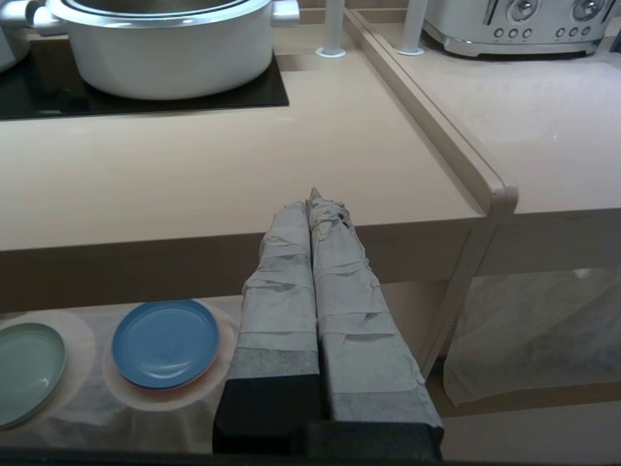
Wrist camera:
Query: How much farther off is the light blue plate near [165, 342] than the point at [182, 199]? A rough figure will do. Reply in plain English.
Result: It's 33 cm deeper.
Query: In the actual world, the light blue plate near [165, 342] is how far from the mint green plate near [6, 377]? A rough figure will do. Reply in plain English.
Result: I'd say 27 cm.
Query: Need depth of the point at [449, 397] from the camera. A rough figure will do. Reply in plain English.
Result: Its depth is about 79 cm.
Query: In this picture, how far from the camera is the point at [592, 400]? A rough figure will do. Reply in plain English.
Result: It's roughly 81 cm from the lens.
